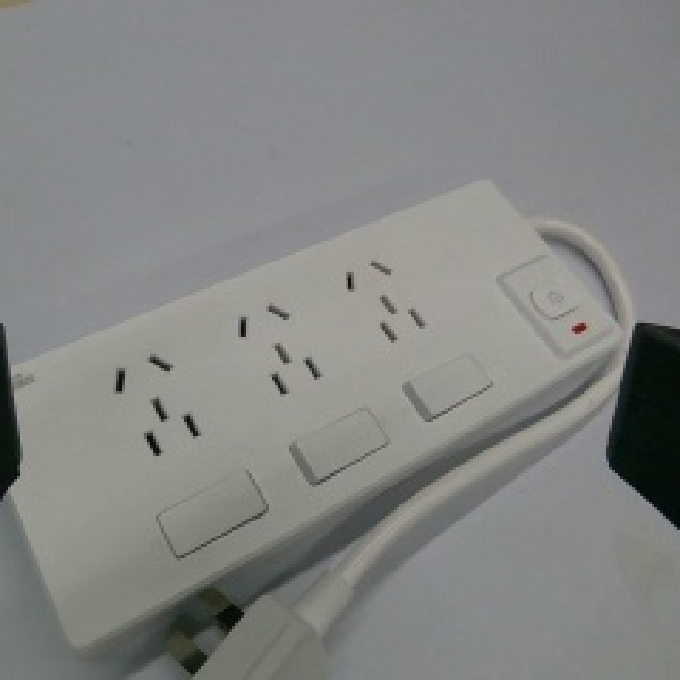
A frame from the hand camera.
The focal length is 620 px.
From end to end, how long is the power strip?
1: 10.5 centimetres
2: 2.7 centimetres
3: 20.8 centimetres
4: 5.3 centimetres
3: 20.8 centimetres
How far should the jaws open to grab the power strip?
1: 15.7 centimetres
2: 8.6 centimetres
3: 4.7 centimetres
2: 8.6 centimetres
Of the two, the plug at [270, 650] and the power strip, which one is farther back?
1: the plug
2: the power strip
2: the power strip
